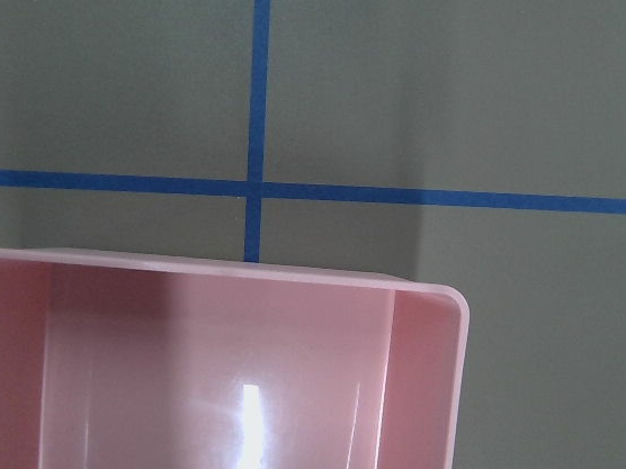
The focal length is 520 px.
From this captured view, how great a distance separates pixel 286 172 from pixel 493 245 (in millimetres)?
149

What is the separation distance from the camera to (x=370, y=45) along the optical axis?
33.8 cm

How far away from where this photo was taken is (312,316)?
344 mm

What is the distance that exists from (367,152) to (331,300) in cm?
10.1

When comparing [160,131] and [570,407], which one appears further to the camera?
[570,407]

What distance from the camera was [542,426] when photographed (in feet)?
1.194

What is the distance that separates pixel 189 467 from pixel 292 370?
0.094 meters

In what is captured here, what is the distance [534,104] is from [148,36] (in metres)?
0.254

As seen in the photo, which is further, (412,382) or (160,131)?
(160,131)

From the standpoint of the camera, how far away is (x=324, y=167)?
34.1 cm

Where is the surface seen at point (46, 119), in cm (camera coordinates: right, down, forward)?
(-16.6, -7.2, 32.7)

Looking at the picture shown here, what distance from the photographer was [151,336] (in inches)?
13.30

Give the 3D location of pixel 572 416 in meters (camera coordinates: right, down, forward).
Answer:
(0.184, 0.130, 0.365)

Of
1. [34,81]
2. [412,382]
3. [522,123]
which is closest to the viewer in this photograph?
[412,382]

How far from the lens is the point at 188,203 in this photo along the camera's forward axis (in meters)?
0.337

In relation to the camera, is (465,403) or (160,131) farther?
(465,403)

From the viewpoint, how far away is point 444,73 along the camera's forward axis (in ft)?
1.124

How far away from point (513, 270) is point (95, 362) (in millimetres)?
285

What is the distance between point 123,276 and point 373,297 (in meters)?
0.163

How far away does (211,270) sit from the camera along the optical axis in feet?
0.782

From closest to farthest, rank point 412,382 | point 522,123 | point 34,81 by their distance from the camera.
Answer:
point 412,382, point 34,81, point 522,123

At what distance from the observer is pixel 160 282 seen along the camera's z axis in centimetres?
33.6

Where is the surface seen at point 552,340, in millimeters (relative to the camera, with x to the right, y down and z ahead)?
(167, 74, 360)
